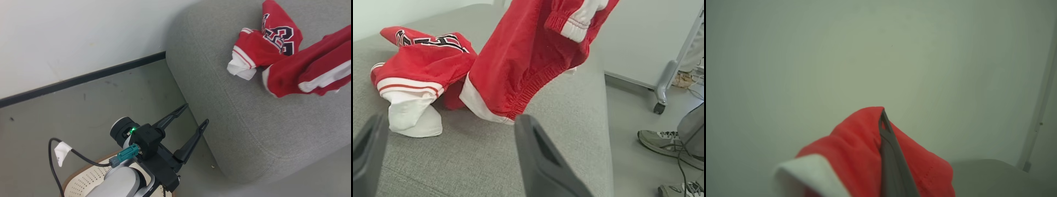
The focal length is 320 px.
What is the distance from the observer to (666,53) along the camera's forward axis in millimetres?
1725

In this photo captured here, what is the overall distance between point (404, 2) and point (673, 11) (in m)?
1.30

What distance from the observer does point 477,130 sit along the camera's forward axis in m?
0.41

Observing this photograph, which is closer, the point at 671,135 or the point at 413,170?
the point at 413,170

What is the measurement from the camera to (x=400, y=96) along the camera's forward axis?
323 mm

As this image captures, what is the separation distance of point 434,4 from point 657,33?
1.14 m

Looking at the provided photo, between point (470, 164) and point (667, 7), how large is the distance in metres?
1.53

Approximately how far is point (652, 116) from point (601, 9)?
1391 millimetres

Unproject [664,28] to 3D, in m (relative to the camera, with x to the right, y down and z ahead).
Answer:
(0.627, -0.332, 1.681)

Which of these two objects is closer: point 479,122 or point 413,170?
point 413,170

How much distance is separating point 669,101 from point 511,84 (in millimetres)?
1683

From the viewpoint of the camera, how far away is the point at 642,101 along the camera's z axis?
1.72 meters

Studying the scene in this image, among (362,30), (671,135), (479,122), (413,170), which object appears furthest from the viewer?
(671,135)

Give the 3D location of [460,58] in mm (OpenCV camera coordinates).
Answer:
(-79, -46, 363)

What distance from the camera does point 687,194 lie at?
103.1cm

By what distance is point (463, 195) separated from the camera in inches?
13.30

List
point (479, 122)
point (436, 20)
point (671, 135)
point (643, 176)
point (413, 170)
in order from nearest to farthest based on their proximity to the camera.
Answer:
point (413, 170) → point (479, 122) → point (436, 20) → point (643, 176) → point (671, 135)

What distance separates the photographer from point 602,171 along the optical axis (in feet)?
1.51

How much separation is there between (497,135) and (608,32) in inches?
54.98

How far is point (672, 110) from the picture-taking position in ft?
5.66

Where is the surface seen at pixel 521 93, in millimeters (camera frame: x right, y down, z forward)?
(-8, -4, 339)

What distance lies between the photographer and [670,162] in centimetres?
126.0

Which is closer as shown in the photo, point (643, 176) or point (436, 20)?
point (436, 20)
